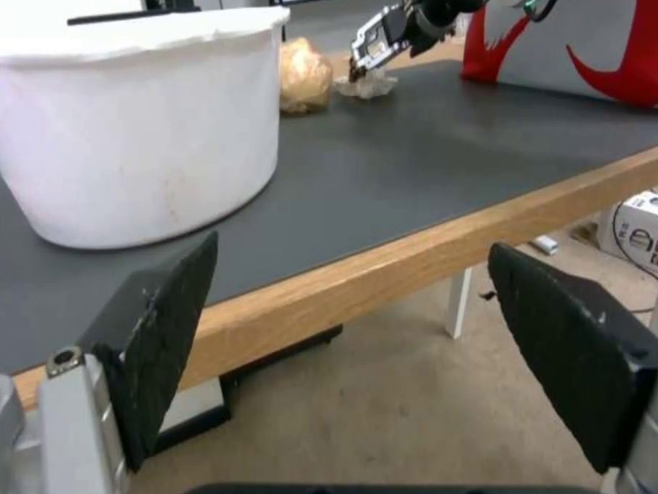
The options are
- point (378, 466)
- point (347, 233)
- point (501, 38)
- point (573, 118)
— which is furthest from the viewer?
point (378, 466)

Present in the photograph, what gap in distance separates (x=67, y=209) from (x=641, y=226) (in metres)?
1.842

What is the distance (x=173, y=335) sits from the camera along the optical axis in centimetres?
9.6

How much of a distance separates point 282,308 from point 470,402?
102.2 centimetres

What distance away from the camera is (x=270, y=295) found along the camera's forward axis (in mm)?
184

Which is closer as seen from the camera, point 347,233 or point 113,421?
point 113,421

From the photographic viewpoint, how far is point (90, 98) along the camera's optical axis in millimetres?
173

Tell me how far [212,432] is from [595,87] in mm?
1063

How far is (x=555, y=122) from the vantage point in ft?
1.179

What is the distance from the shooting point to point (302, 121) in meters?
0.404

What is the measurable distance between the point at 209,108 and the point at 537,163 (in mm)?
254

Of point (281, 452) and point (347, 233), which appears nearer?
point (347, 233)

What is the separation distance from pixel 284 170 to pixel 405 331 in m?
1.073

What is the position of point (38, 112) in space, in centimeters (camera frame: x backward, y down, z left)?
(-17.3, -5.0, 14.5)

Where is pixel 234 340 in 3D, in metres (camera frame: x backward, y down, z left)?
(-0.174, 0.035, 0.047)

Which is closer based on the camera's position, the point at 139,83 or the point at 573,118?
the point at 139,83

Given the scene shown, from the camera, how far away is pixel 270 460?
96.4 centimetres

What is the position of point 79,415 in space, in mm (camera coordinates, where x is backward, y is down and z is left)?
(-64, 24, 47)

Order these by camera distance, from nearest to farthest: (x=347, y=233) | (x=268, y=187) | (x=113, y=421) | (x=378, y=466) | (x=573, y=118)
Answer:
(x=113, y=421) → (x=347, y=233) → (x=268, y=187) → (x=573, y=118) → (x=378, y=466)

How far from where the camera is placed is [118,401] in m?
0.076

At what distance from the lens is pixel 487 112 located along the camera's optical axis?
395mm

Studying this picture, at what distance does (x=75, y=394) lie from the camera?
6.7cm

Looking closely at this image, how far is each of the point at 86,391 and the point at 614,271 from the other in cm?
183.1
